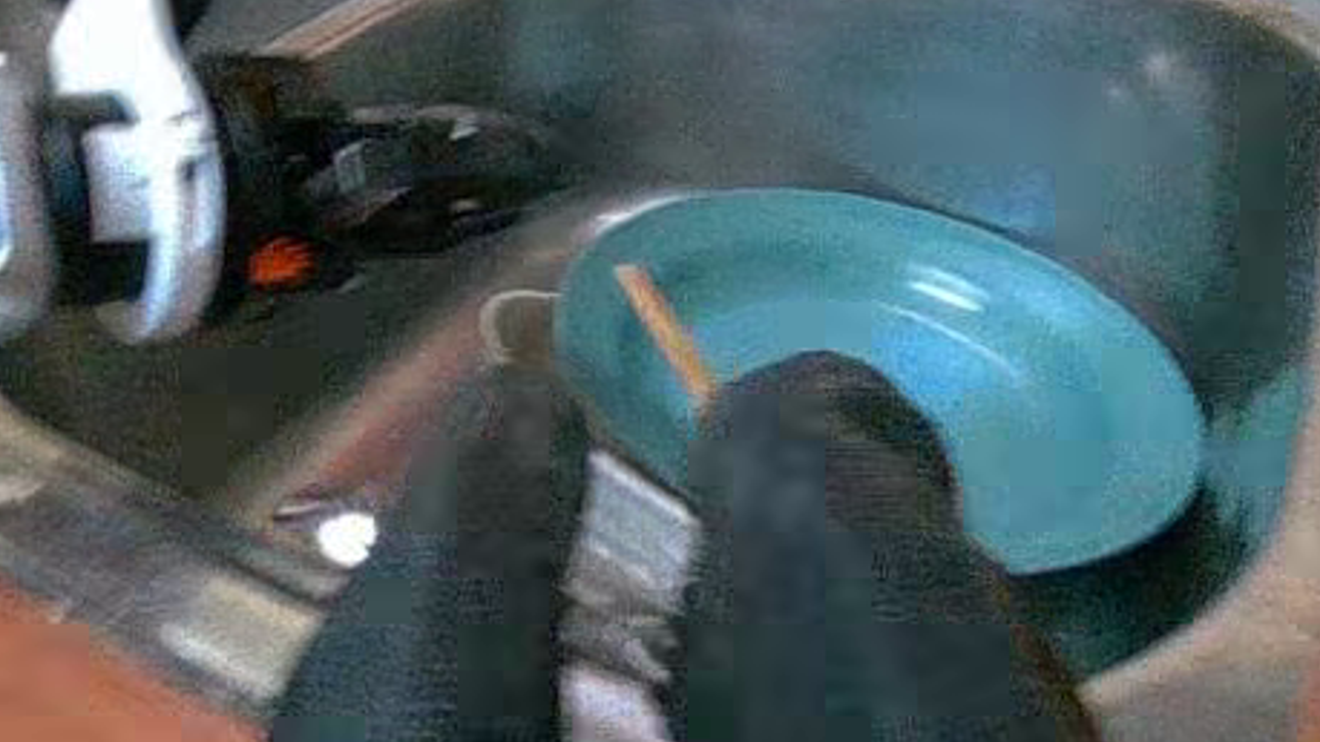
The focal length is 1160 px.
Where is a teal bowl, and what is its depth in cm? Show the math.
Pixel: (1062, 409)
Endpoints: (561, 292), (1201, 448)
Size in pixels = sqrt((1201 - 561)^2 + (448 - 292)^2) = 659 px
True size ≈ 23.2 cm
Depth = focal length * true size / size in pixels = 1160 * 23.2 / 659 = 40.8 cm
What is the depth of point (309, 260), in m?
0.278
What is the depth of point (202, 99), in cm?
26.3
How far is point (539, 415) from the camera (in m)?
0.088
